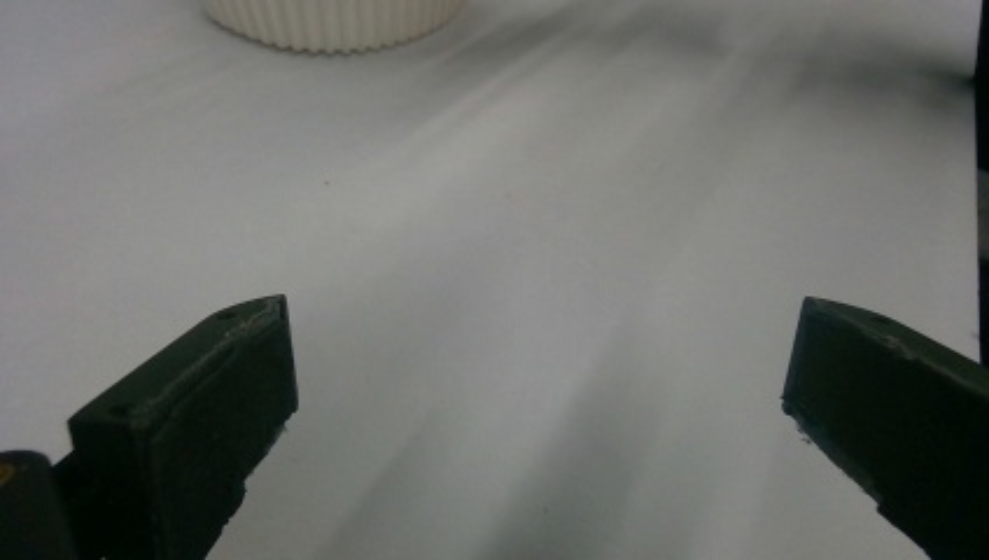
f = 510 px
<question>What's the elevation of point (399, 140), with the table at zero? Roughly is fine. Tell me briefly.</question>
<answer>Point (399, 140) is 0cm above the table.</answer>
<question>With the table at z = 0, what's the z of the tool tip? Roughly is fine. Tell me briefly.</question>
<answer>The fingertips are 4cm off the table.</answer>
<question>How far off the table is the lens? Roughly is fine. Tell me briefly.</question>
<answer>The camera is 14cm above the table.</answer>
